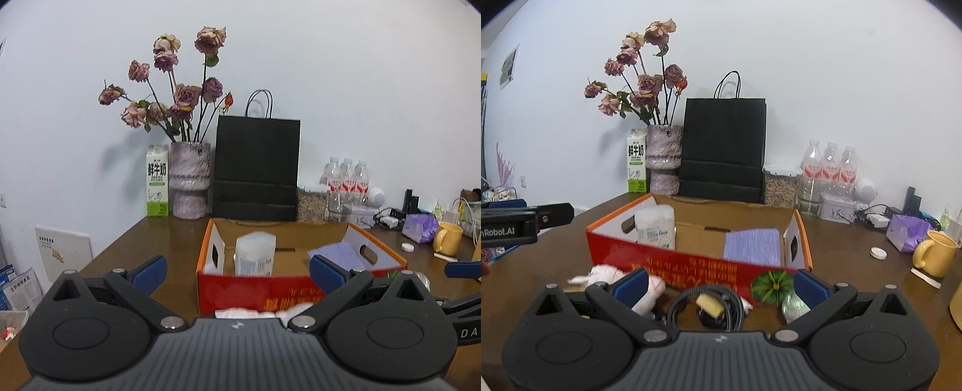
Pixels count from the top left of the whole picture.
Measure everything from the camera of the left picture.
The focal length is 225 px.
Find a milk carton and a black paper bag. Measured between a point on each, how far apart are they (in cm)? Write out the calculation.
Milk carton: pixel (157, 180), depth ≈ 68.3 cm
Black paper bag: pixel (255, 169), depth ≈ 66.6 cm
Offset across the image ≈ 31.2 cm
Depth offset = 68.3 − 66.6 = 1.7 cm
Distance = √(offset across the image² + depth offset²) = √(31.2² + 1.7²) = 31.2 cm
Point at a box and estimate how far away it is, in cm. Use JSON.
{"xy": [261, 292], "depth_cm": 26.4}
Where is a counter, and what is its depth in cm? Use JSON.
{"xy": [169, 240], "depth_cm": 52.4}
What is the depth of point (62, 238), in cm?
82.7
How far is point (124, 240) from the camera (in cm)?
49.5
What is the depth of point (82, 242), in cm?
83.2
